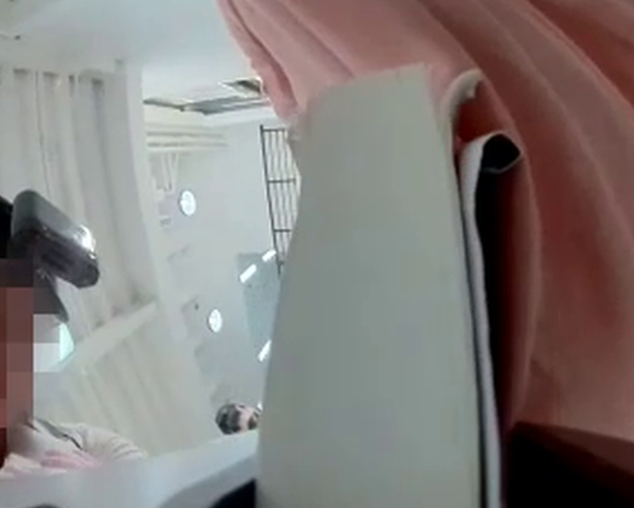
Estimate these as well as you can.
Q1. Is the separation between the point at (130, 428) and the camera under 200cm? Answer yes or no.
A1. no

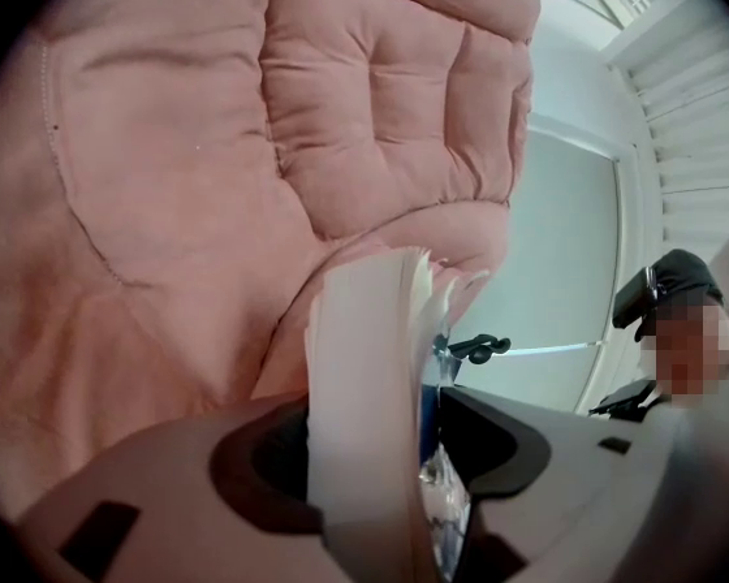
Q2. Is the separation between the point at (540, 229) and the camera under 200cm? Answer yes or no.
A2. yes

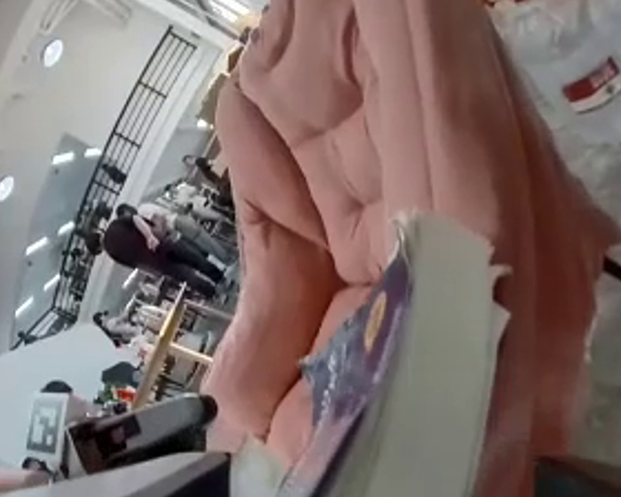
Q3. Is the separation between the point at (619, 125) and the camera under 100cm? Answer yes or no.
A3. yes

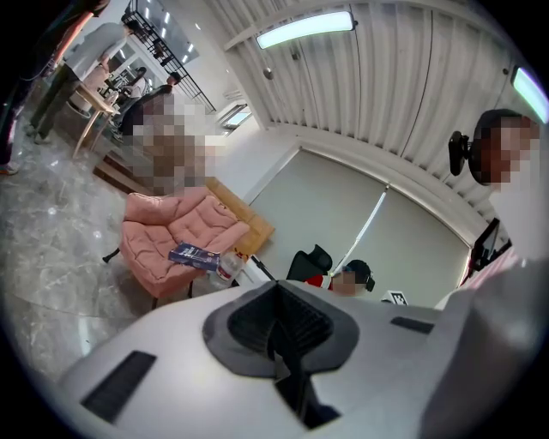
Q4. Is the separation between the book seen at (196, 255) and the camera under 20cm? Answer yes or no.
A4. no

